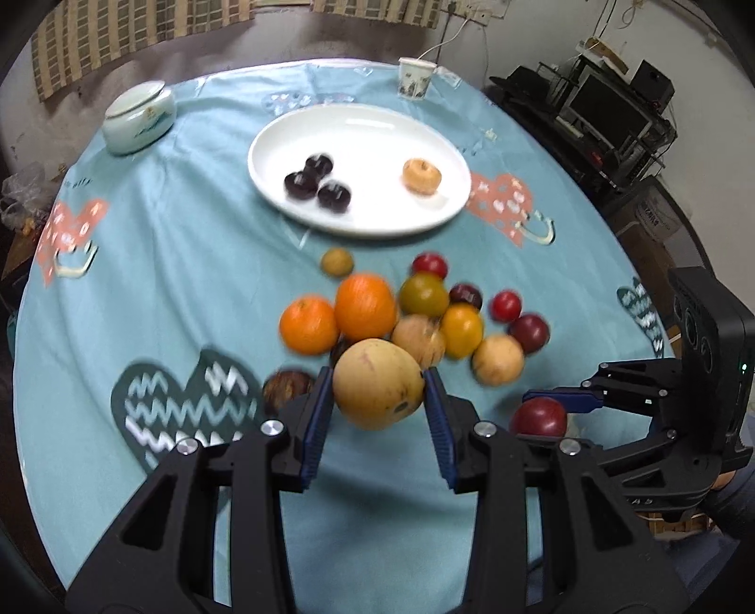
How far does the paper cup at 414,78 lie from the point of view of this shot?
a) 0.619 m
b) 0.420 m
b
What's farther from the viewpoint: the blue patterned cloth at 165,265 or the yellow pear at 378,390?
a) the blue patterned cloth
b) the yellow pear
a
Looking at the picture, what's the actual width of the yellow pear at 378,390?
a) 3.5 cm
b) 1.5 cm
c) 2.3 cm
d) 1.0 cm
a
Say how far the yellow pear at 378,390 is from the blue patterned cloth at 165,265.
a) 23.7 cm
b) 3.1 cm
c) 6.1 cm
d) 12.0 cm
a
